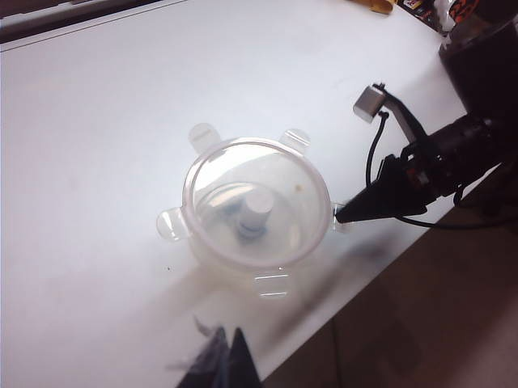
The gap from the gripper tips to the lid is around 0.31 meters.
